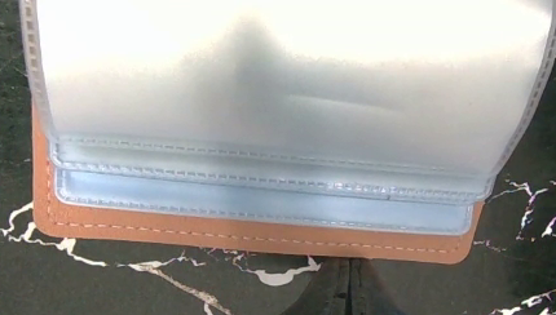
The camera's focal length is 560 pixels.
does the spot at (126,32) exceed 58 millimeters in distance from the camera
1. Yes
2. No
1.
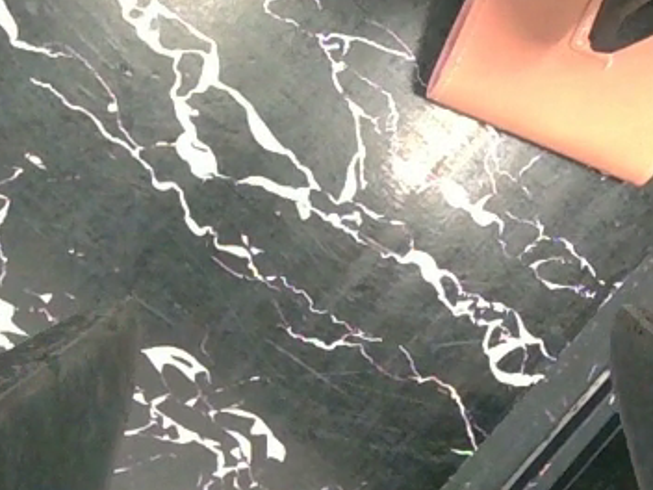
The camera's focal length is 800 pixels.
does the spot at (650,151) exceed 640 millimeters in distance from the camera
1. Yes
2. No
2.
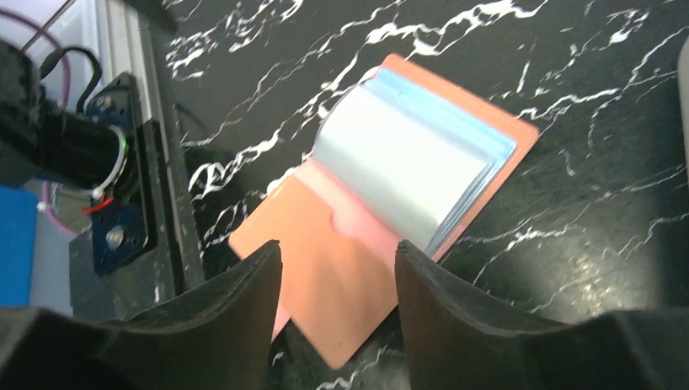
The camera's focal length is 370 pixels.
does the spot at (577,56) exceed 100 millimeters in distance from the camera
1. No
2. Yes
2.
